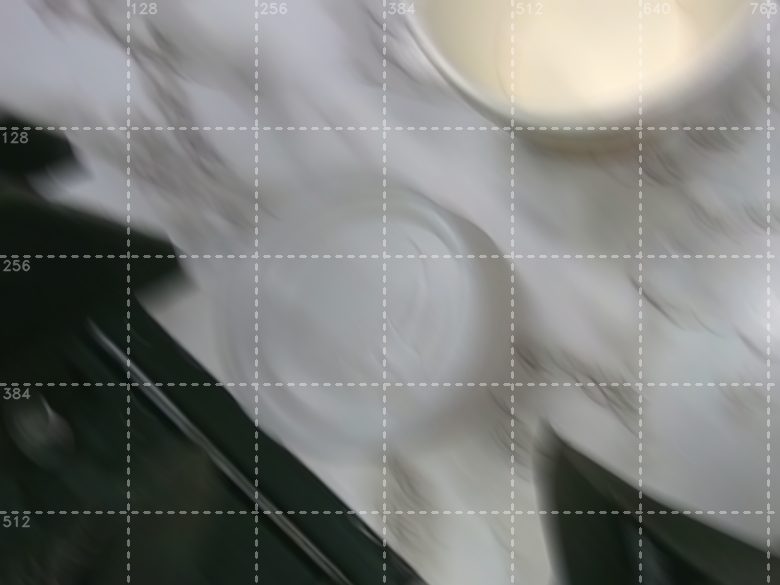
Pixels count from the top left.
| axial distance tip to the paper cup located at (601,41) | 164 mm |
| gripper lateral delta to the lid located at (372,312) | 3 mm left |
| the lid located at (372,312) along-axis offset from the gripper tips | 83 mm |
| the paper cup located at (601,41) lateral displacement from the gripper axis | 79 mm right |
